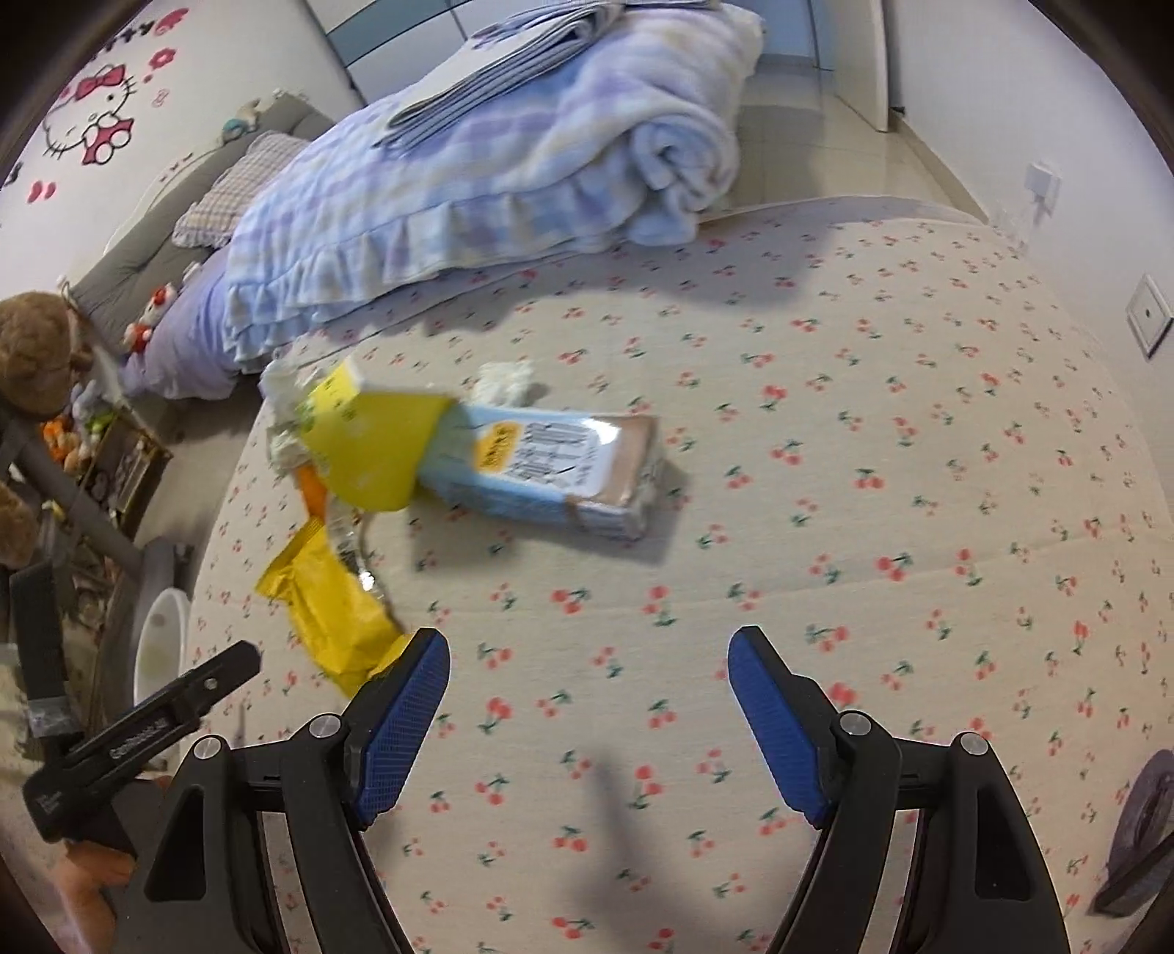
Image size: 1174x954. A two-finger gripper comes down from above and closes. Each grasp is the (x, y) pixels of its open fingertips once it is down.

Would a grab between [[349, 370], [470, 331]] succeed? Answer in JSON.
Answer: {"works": false, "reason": "misses"}

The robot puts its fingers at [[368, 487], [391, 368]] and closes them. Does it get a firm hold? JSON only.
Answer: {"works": true}

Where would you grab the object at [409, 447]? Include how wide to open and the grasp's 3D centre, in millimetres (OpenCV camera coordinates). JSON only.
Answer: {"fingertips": [[341, 506], [415, 354]], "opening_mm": 83, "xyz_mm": [-95, -41, 184]}

